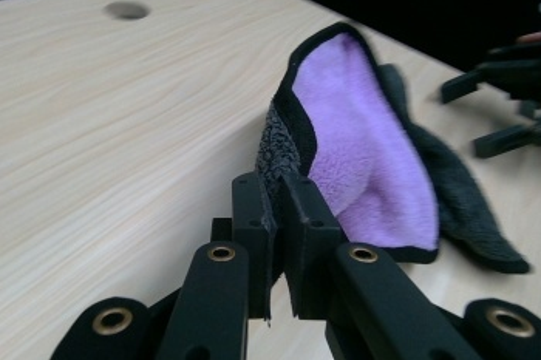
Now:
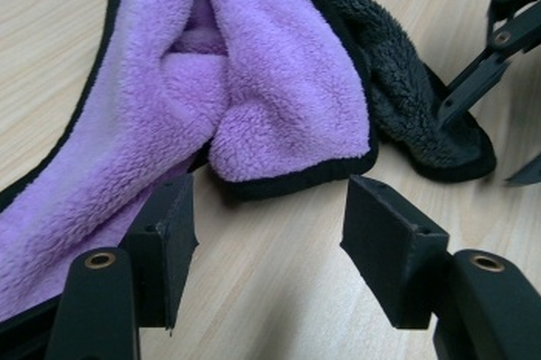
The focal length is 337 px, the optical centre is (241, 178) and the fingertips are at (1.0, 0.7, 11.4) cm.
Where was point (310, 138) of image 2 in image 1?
[403, 228]
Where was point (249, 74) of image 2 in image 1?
[376, 177]
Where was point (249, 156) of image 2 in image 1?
[363, 229]
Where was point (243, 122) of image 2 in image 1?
[363, 206]
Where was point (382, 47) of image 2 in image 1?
[445, 171]
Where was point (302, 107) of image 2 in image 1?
[404, 206]
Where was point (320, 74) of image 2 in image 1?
[416, 189]
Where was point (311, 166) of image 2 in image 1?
[400, 246]
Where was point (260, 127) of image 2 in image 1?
[373, 212]
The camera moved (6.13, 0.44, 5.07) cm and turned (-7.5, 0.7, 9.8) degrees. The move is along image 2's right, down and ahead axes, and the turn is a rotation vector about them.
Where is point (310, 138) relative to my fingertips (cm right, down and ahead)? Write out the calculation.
Same point in image 1: (403, 228)
Lens distortion: small
Without the rotation = (403, 228) rotated by (7.5, -0.7, -9.8) degrees = (399, 156)
Shift in x = 399 - 310 = 89 px
Pixels from centre = 399 - 241 = 158 px
Depth = (focal length * move right - pixels from centre * move ahead) / shift = (337 * 6.13 - 158 * 5.07) / 89 = (2065.81 - 801.06) / 89 = 1264.75 / 89 = 14.2 cm
Right of the camera = (x - centre x) * depth / focal length = (310 - 241) * 14.2 / 337 = 2.9 cm
Down from the camera = (y - centre y) * depth / focal length = (138 - 178) * 14.2 / 337 = -1.7 cm
Offset = (right, down, depth) - fingertips = (2.9, -1.7, 14.2) - (1.0, 0.7, 11.4) = (1.9, -2.4, 2.8) cm
Between the fingers? no
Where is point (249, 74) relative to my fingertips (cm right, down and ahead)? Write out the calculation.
Same point in image 1: (376, 177)
Lens distortion: small
Without the rotation = (376, 177) rotated by (7.5, -0.7, -9.8) degrees = (367, 110)
Shift in x = 367 - 249 = 118 px
Pixels from centre = 367 - 241 = 126 px
Depth = (focal length * move right - pixels from centre * move ahead) / shift = (337 * 6.13 - 126 * 5.07) / 118 = (2065.81 - 638.82) / 118 = 1426.99 / 118 = 12.1 cm
Right of the camera = (x - centre x) * depth / focal length = (249 - 241) * 12.1 / 337 = 0.3 cm
Down from the camera = (y - centre y) * depth / focal length = (74 - 178) * 12.1 / 337 = -3.7 cm
Offset = (right, down, depth) - fingertips = (0.3, -3.7, 12.1) - (1.0, 0.7, 11.4) = (-0.7, -4.4, 0.7) cm
Between the fingers? no
